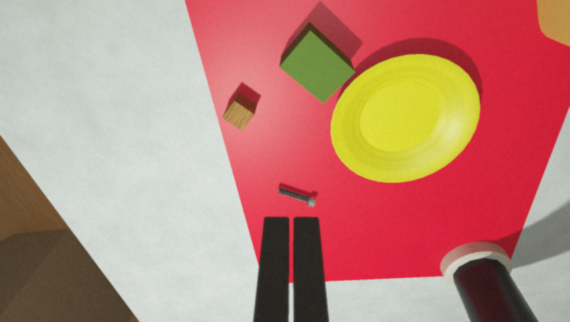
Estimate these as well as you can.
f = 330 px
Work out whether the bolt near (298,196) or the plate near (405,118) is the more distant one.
bolt
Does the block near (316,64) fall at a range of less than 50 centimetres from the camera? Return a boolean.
True
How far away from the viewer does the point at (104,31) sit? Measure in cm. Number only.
31.6
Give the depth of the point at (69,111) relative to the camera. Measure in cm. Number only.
36.8
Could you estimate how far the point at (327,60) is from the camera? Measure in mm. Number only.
288
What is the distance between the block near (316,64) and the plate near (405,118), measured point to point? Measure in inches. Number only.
4.8
